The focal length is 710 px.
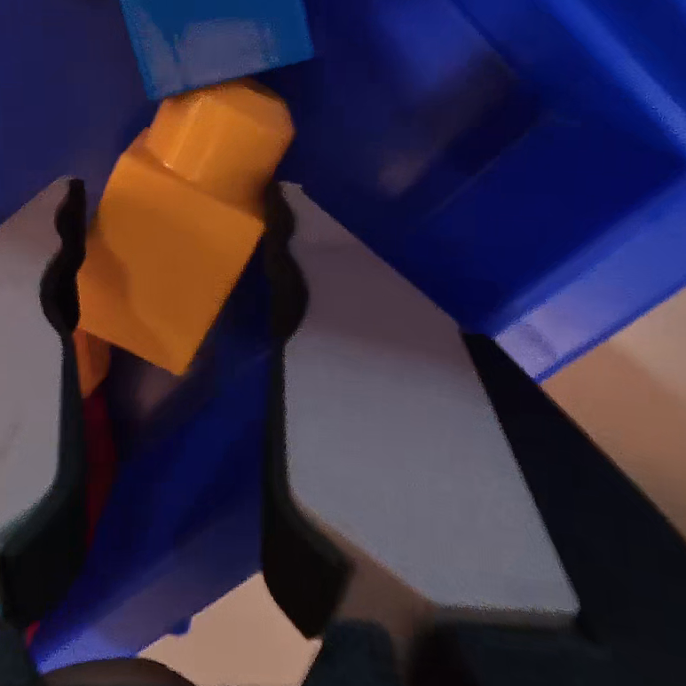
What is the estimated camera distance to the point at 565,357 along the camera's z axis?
13.2cm

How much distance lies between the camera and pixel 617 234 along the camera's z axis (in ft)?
0.405

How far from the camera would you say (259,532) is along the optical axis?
0.150 m

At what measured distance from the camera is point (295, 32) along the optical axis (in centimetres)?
11.8
